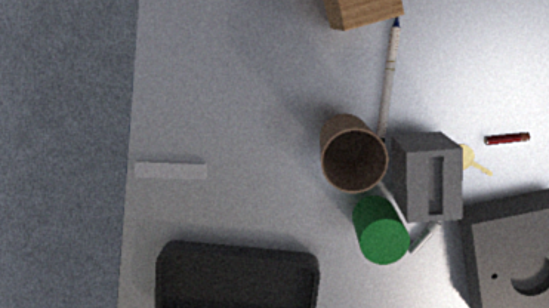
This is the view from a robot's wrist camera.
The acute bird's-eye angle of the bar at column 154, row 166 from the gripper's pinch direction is 2°.
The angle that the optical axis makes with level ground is 74°.
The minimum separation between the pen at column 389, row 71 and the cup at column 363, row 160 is 0.5 cm.
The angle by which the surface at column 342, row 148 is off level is 0°.
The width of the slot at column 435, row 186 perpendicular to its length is 1.4 cm.
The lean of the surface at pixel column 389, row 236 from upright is 90°.
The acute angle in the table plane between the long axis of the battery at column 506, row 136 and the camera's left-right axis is 7°.
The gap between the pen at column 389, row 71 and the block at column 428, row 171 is 0.7 cm.
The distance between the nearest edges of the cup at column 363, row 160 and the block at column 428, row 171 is 2.0 cm.
